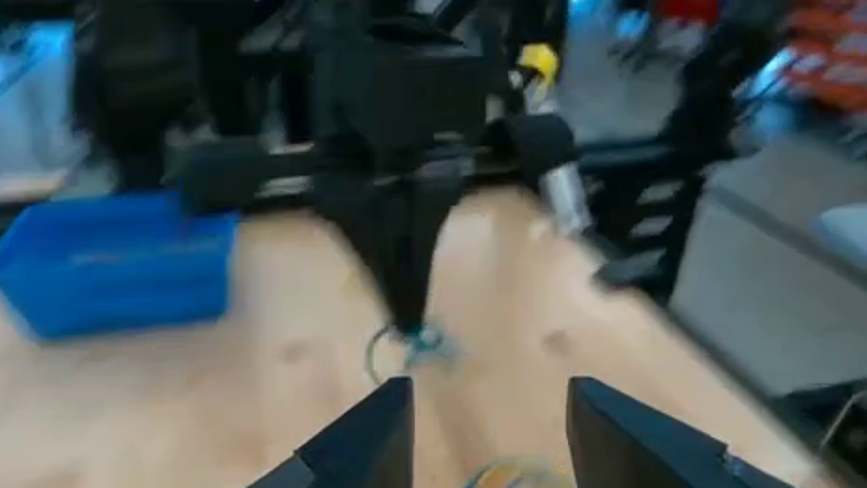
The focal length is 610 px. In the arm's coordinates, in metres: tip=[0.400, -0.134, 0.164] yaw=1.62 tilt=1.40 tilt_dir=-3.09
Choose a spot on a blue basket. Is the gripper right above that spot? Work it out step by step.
Blue basket: at (107, 264)
Going straight down, the gripper lands: below the picture
Gap right in the picture ≈ -0.220 m
Gap up in the picture ≈ 0.255 m
Picture right, in the arm's axes = (cos(yaw), sin(yaw)) = (cos(1.62), sin(1.62)) = (-0.049, 0.999)
Picture up, in the arm's axes = (-sin(yaw), cos(yaw)) = (-0.999, -0.049)
Move = gap right · picture right + gap up · picture up = -0.220 · (-0.049, 0.999) + 0.255 · (-0.999, -0.049) = (-0.244, -0.232) m
Target = tip + move = (0.400, -0.134) + (-0.244, -0.232) = (0.156, -0.366) m
Length of the move = √((-0.244)² + (-0.232)²) = 0.337 m
Lined up (within 0.02 m)? 0.337 ≥ 0.02, so no
